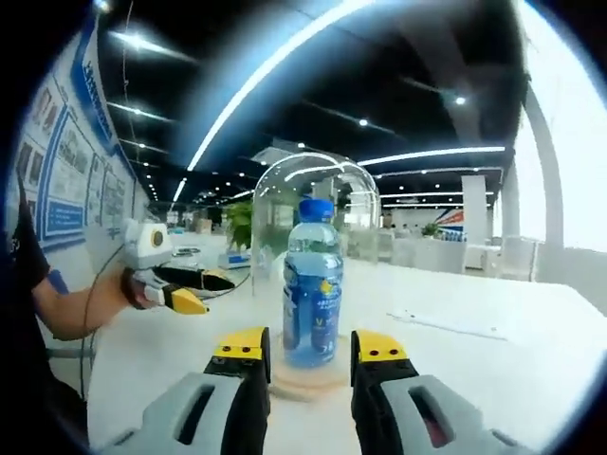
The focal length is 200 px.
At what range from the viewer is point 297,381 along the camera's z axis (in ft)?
0.619

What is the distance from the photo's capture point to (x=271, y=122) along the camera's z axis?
3033 mm

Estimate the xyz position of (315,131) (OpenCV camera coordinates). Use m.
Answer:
(0.062, -1.824, 3.284)

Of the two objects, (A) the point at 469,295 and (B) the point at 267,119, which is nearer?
(A) the point at 469,295

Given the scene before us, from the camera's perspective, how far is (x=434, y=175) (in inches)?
170.13

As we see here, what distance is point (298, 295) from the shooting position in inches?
8.27

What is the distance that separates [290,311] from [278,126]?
3.572 metres

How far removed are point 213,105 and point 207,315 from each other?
3.168 meters

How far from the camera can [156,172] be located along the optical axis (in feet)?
13.508

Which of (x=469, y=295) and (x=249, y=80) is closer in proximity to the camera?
(x=469, y=295)

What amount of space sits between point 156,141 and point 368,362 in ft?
15.809

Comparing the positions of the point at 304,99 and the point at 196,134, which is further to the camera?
the point at 196,134

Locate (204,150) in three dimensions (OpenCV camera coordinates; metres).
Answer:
(-2.269, -1.748, 3.552)

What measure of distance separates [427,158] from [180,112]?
16.030 ft

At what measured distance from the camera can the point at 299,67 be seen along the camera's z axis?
6.012ft

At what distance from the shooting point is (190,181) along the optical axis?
4540 mm

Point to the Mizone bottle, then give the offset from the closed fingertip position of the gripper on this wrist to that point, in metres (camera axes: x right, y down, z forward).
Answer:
(313, 289), offset (-0.010, 0.004, 0.078)

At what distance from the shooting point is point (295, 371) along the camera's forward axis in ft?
0.686
